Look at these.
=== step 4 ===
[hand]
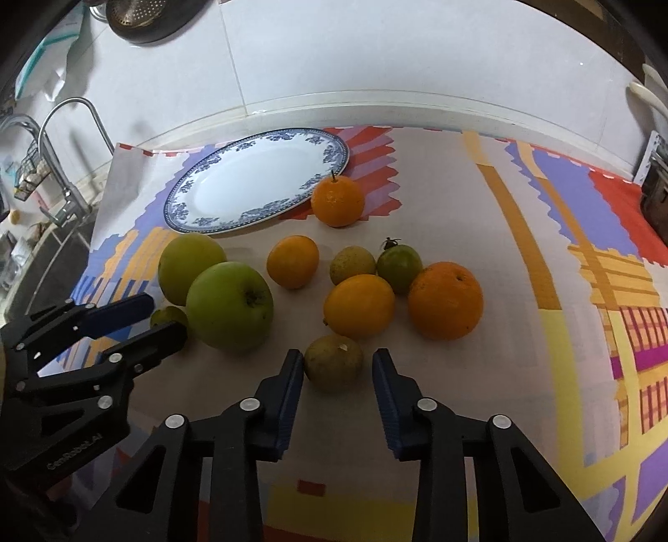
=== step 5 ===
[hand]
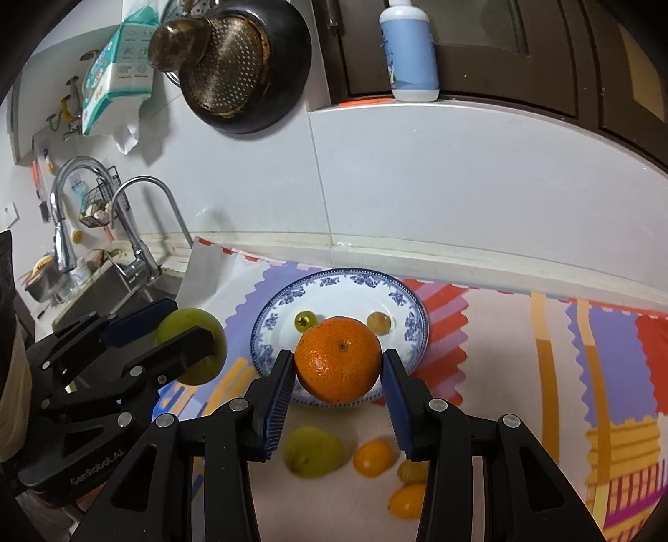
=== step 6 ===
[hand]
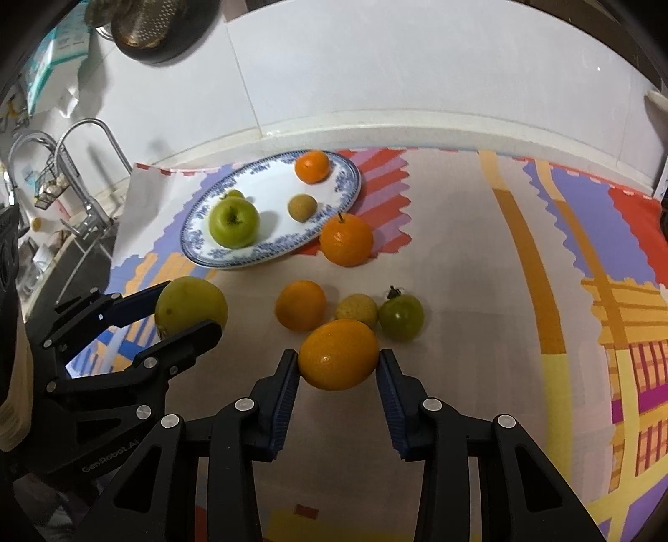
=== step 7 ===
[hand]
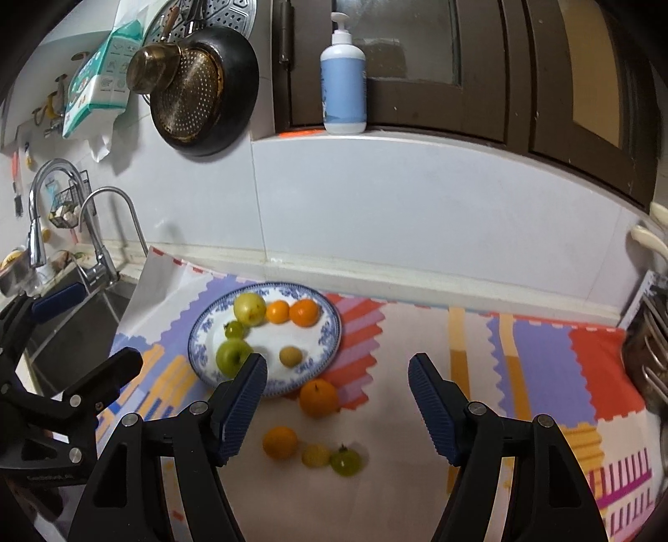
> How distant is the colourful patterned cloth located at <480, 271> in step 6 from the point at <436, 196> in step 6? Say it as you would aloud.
Ten centimetres.
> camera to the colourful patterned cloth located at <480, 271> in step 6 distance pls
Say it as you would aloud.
Eighteen centimetres.
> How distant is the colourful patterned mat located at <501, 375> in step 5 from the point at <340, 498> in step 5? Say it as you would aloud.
Twenty-one centimetres.
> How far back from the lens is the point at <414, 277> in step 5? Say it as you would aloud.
Thirty-six centimetres.
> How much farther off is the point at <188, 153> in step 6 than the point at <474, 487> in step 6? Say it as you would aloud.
Twenty-eight centimetres.
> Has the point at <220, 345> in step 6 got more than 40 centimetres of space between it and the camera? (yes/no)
No.
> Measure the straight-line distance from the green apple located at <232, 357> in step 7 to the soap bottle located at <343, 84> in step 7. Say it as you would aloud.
Thirty-six centimetres.
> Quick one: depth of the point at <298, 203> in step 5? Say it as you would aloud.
Thirty-seven centimetres.
